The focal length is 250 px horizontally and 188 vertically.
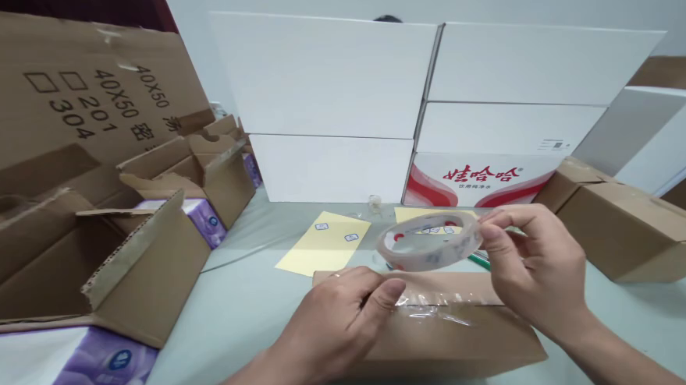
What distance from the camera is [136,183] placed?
0.431m

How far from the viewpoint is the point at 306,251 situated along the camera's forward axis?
0.477 meters

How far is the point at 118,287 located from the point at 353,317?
0.855 feet

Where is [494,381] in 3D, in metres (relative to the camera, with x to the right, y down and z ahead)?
(0.182, 0.301, 0.244)

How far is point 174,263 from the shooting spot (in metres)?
0.358

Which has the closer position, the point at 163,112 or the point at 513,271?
the point at 513,271

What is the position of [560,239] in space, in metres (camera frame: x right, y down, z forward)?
(0.141, 0.039, 0.145)

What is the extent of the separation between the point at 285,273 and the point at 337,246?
0.120 m

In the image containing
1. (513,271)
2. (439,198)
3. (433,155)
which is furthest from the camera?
(439,198)

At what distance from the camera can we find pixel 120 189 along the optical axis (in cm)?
46.7

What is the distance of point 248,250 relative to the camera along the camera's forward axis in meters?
0.485

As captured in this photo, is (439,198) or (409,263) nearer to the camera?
(409,263)

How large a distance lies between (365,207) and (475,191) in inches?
11.09

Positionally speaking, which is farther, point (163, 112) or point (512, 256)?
point (163, 112)

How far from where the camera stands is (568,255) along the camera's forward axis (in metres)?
0.139

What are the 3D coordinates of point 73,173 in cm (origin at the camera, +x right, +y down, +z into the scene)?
(-41.1, -3.5, 42.5)

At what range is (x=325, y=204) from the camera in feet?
2.159

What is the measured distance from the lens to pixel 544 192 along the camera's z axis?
22.83 inches

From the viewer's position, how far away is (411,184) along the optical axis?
1.978 feet

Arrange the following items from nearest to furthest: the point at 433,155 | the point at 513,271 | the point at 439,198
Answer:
the point at 513,271 < the point at 433,155 < the point at 439,198

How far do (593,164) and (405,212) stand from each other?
19.07 inches

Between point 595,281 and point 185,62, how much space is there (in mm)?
1076

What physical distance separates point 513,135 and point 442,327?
50.9 cm
